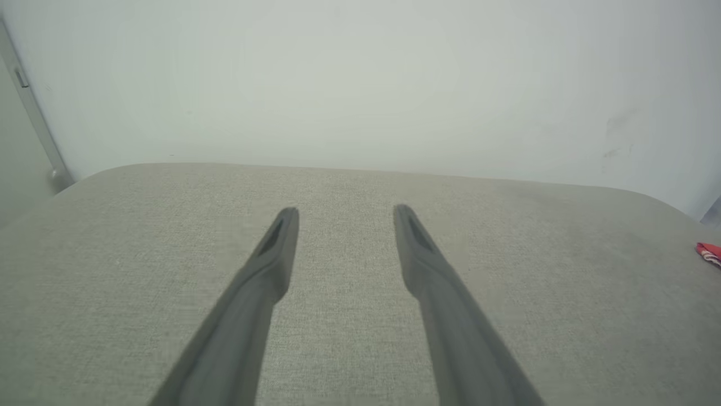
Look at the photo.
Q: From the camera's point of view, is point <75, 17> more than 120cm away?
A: nope
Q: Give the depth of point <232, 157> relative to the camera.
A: roughly 68.5cm
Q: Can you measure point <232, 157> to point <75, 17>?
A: roughly 40.4cm
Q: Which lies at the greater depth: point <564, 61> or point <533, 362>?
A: point <564, 61>
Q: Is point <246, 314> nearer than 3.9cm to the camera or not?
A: nope
